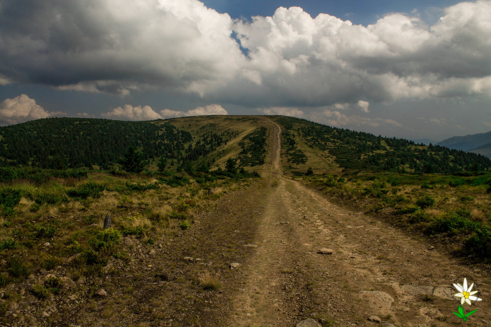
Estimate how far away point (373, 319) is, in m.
4.59
